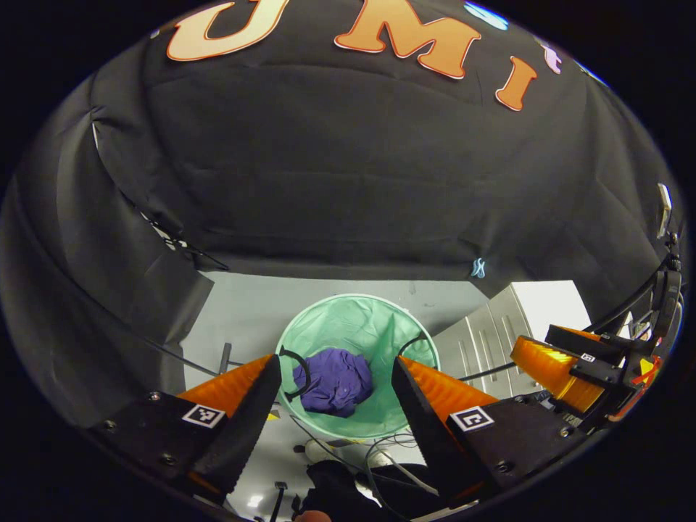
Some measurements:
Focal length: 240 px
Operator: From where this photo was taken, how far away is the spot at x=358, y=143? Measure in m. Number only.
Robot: 0.537
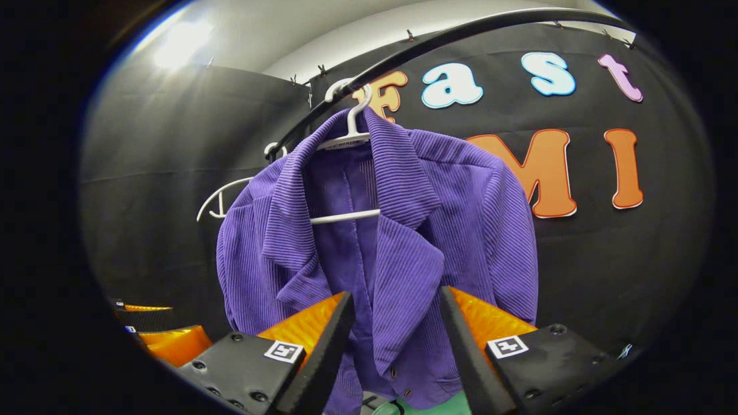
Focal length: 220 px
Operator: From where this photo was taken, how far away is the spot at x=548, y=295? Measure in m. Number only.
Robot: 0.500
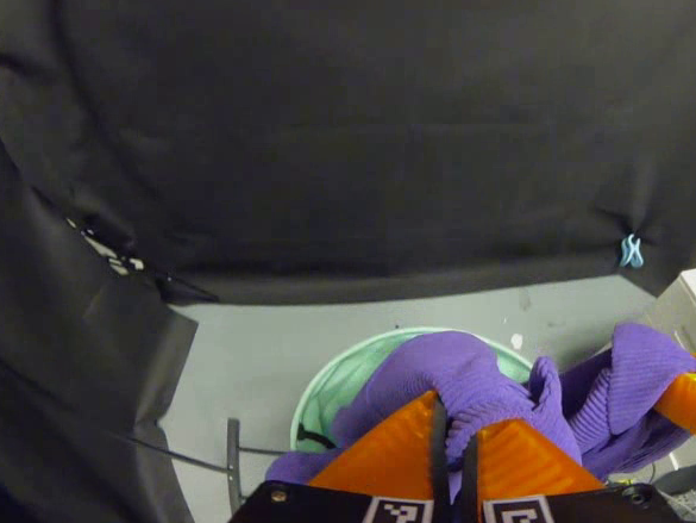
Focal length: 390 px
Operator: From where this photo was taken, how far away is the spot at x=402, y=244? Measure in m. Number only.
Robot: 0.882
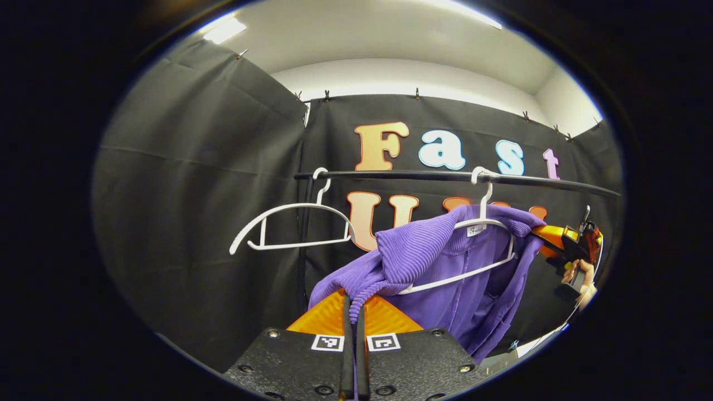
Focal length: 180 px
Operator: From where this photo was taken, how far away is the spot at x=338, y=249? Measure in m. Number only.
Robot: 0.834
